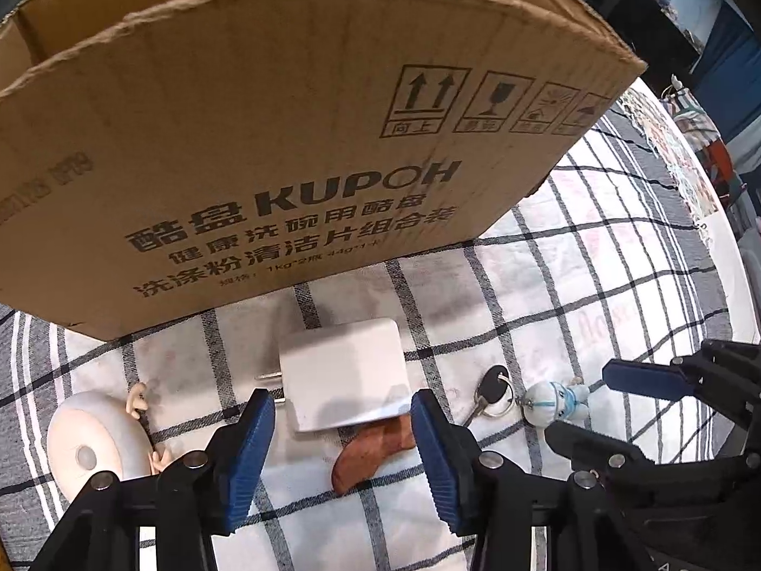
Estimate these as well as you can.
(1) Compared with the white square plug-in charger, which side is the brown cardboard box at (161, 142) on in the image, left or right?
Solution: Left
(2) To reach the white square plug-in charger, which is stationary, would the brown cardboard box at (161, 142) move closer to the camera or farther from the camera?
Solution: Farther
(3) Relative to where the white square plug-in charger is in the frame, is the brown cardboard box at (161, 142) up or down?
Solution: Up
(4) If the fingers spread to 5 inches, is the white square plug-in charger too wide for them?
Solution: No
